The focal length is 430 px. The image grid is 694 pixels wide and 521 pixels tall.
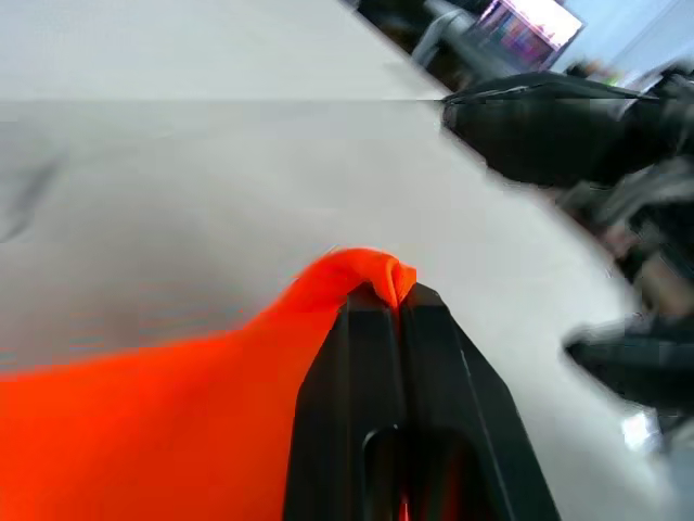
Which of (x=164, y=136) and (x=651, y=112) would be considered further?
(x=164, y=136)

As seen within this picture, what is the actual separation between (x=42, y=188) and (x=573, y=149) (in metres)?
0.198

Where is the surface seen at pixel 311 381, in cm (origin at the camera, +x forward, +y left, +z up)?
(6.7, 0.6, -1.9)

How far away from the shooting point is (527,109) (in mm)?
112

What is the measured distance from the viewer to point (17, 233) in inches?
6.27

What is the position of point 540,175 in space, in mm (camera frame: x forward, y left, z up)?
(124, -56, 25)

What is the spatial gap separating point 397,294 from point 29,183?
17.2 centimetres

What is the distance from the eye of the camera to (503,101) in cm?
11.2

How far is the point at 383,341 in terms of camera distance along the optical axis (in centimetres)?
6.9

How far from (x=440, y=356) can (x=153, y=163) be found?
0.202 metres

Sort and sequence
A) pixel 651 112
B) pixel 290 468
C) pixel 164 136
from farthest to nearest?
pixel 164 136 → pixel 651 112 → pixel 290 468

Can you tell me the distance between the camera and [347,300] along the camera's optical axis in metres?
0.081

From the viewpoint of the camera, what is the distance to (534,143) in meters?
0.118

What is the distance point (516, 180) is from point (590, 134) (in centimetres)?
2.2

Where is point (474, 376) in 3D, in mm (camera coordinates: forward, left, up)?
(65, -19, -17)

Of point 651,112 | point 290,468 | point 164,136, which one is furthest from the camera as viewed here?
point 164,136

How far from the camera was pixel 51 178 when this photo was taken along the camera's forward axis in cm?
18.2

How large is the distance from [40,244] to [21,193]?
2.7 cm

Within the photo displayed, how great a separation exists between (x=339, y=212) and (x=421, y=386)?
0.740 ft

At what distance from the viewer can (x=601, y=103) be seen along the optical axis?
109 mm

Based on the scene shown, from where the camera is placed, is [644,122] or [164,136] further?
[164,136]

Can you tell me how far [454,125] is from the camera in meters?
0.115
